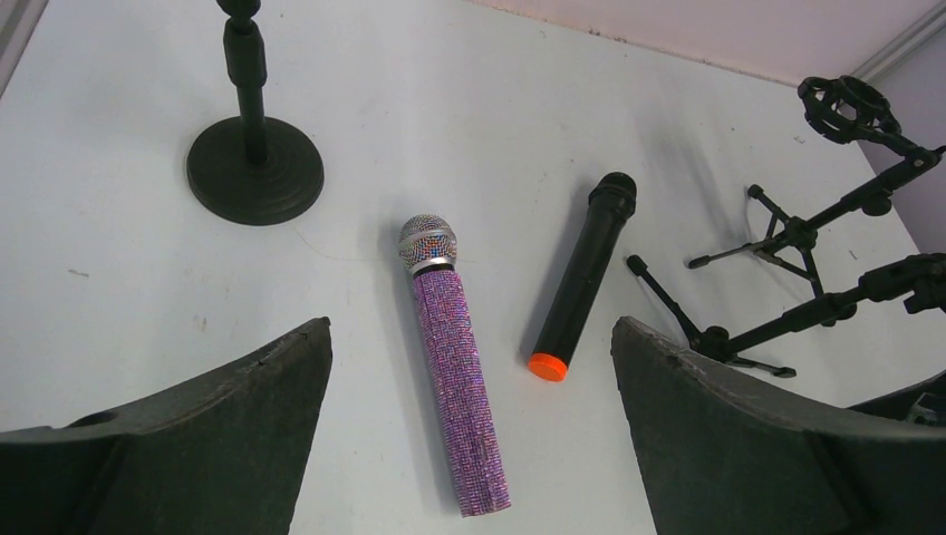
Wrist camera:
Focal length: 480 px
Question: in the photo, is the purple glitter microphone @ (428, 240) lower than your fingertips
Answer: No.

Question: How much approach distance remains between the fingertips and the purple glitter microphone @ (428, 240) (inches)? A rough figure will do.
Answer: Around 7 in forward.

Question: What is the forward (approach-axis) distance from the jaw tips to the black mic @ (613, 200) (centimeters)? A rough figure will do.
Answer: 29 cm forward.

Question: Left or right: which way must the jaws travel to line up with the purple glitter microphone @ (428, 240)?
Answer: Left, judging by the image.

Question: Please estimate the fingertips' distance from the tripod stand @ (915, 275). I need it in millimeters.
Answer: roughly 330 mm

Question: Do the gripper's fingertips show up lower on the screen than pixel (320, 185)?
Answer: Yes.

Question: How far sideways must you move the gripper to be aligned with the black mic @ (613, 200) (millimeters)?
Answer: It's 142 mm to the right.

